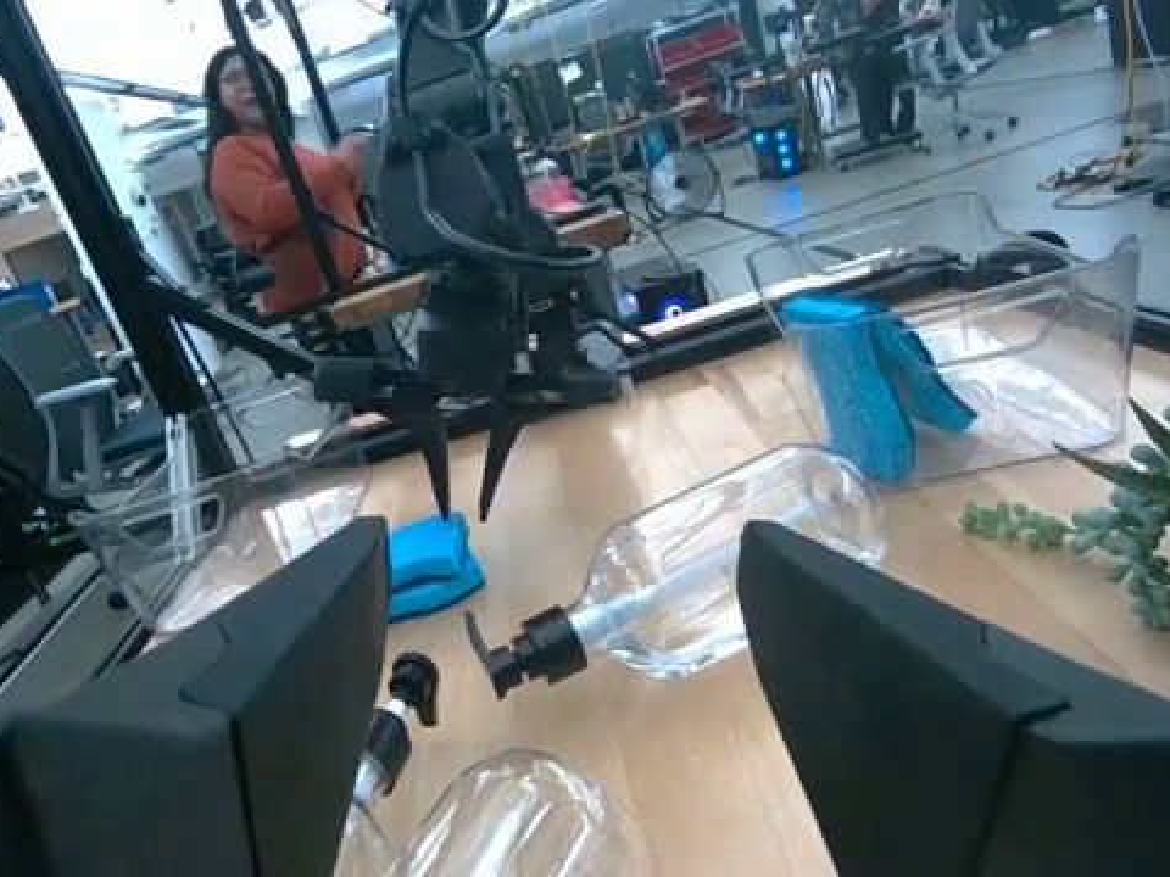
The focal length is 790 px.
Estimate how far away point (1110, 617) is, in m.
0.31
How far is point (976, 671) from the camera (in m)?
0.07
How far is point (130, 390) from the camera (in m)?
3.65
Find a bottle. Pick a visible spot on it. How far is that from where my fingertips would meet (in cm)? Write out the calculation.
Where the fingertips would meet: pixel (564, 571), depth ≈ 10.9 cm
Bottle: pixel (654, 617), depth ≈ 35.3 cm
Ahead = object depth − fingertip depth = 35.3 − 10.9 = 24.4 cm
Right of the fingertips ≈ 6.4 cm
Down from the fingertips ≈ 6.2 cm
Distance = √(ahead² + right² + down²) = √(24.4² + 6.4² + 6.2²) = 26.0 cm
